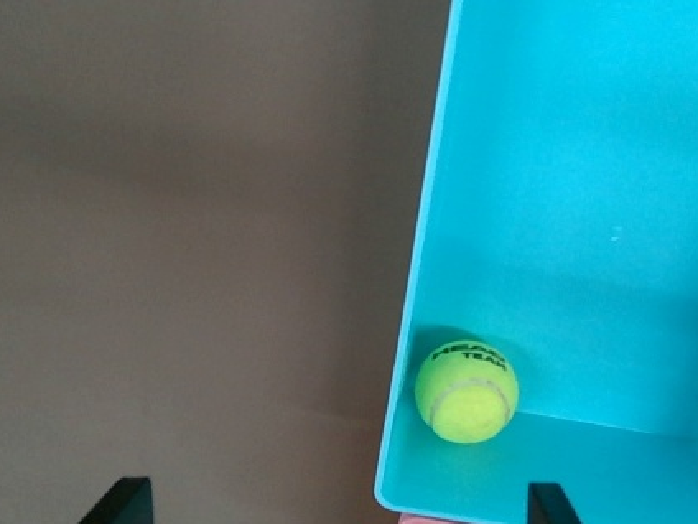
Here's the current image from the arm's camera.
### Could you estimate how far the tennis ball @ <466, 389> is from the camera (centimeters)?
I'd say 38.0 centimeters.

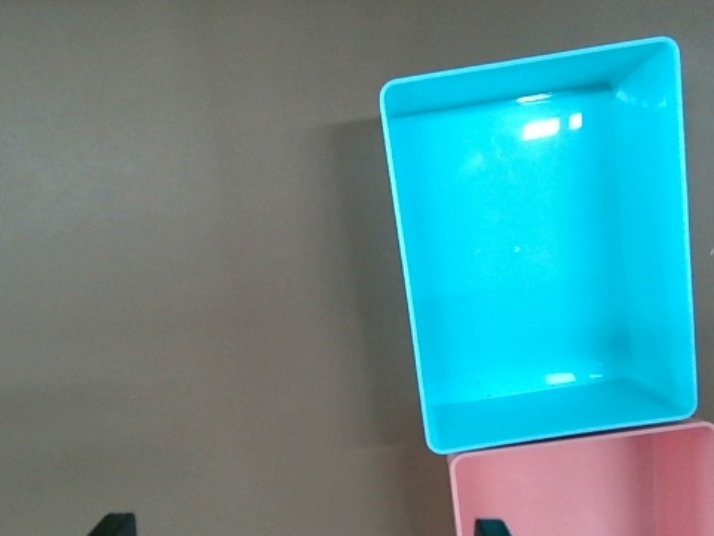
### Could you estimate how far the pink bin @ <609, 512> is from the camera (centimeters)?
I'd say 61.0 centimeters.

